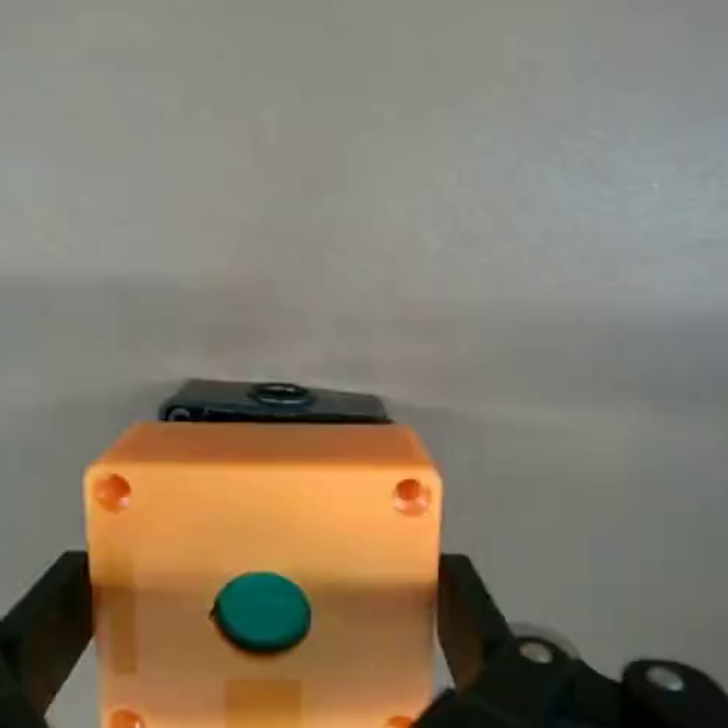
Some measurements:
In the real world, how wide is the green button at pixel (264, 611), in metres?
Somewhere near 0.022 metres.
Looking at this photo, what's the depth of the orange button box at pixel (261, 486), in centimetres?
The orange button box at pixel (261, 486) sits about 12.6 centimetres away.
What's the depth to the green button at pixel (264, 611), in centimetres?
Looks like 12.9 centimetres.
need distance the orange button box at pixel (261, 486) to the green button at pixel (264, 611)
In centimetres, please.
I'd say 2.9 centimetres.
